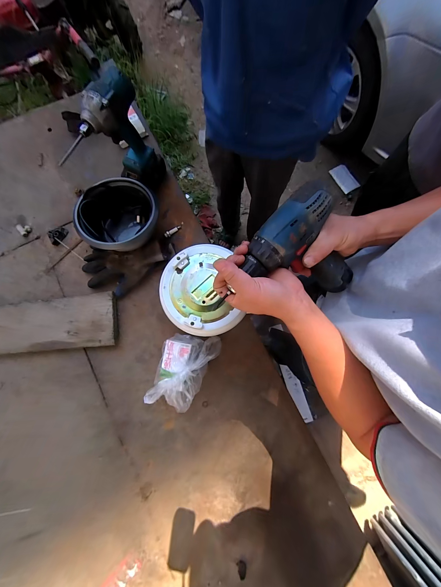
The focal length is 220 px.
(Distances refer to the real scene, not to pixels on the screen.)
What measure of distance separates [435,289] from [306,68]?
570 mm

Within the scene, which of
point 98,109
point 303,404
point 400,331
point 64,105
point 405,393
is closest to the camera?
point 405,393

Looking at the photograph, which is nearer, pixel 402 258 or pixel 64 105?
pixel 402 258

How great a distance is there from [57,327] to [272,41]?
78.1 centimetres

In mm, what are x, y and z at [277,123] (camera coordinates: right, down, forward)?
(148, -445, 569)

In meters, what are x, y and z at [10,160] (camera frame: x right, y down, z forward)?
(-0.640, -0.406, 0.666)

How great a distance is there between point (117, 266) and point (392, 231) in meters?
0.57

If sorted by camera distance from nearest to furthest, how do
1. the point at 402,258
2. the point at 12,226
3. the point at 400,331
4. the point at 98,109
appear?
1. the point at 400,331
2. the point at 402,258
3. the point at 98,109
4. the point at 12,226

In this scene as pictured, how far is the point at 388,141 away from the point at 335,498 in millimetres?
1568

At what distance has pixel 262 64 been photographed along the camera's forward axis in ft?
1.54

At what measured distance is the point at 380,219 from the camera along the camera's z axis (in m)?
0.32

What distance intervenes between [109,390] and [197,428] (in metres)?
0.23

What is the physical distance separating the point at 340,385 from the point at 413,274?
16.6 cm

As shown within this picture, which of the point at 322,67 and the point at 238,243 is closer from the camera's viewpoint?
the point at 322,67

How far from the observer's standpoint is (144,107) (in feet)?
4.83

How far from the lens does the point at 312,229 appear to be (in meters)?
0.29

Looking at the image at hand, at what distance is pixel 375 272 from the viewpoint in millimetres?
317

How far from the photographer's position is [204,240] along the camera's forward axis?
61.6 centimetres

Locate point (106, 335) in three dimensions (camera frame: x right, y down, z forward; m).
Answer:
(-0.280, 0.104, 0.534)

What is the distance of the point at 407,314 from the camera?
0.827 feet

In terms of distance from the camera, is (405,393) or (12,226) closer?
(405,393)

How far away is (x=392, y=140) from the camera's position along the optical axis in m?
1.15

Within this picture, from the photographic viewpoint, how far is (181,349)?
50.9 centimetres
